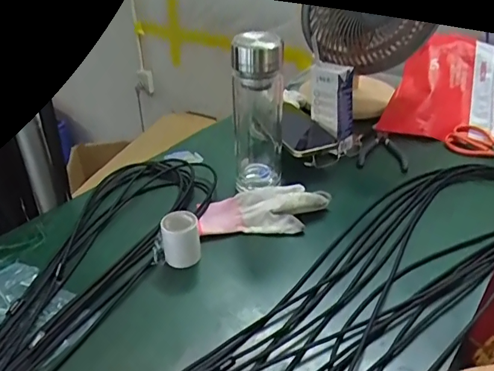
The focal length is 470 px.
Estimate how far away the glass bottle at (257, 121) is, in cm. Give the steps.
Opposite edges: (257, 31), (257, 187)
Actual size ≈ 20.7 cm
Size in pixels = 187 - 31 = 156 px
Depth = focal length * actual size / size in pixels = 470 * 20.7 / 156 = 62.4 cm
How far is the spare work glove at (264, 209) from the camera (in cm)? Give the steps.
Opposite edges: (205, 210), (325, 208)
Actual size ≈ 15.7 cm
Size in pixels = sqrt((325 - 205)^2 + (210 - 208)^2) = 120 px
Depth = focal length * actual size / size in pixels = 470 * 15.7 / 120 = 61.5 cm
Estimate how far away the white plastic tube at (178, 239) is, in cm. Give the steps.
Opposite edges: (177, 211), (183, 268)
Actual size ≈ 6.6 cm
Size in pixels = sqrt((183 - 177)^2 + (268 - 211)^2) = 57 px
Depth = focal length * actual size / size in pixels = 470 * 6.6 / 57 = 54.4 cm
